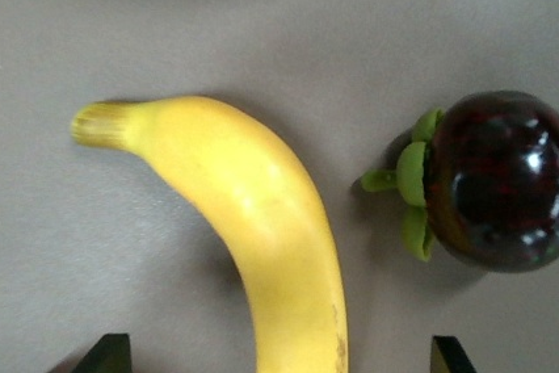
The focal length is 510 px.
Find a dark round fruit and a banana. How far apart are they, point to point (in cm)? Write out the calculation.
Dark round fruit: pixel (508, 175), depth ≈ 15.3 cm
Banana: pixel (225, 162), depth ≈ 17.1 cm
Difference across the image ≈ 8.9 cm
Depth difference = 17.1 − 15.3 = 1.8 cm
Total distance = √(difference across the image² + depth difference²) = √(8.9² + 1.8²) = 9.1 cm
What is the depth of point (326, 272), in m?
0.17
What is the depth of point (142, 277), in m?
0.21
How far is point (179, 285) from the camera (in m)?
0.21
